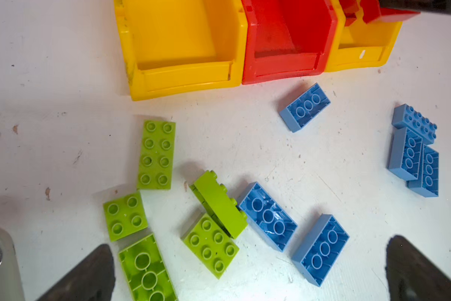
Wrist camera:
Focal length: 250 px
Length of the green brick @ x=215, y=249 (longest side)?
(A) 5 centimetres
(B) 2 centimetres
(A)
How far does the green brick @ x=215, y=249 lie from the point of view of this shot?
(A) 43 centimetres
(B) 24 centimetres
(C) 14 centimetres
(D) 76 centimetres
(B)
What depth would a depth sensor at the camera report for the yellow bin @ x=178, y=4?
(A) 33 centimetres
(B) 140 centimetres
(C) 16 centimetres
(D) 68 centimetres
(A)
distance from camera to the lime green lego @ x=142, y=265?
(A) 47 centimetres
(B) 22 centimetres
(B)
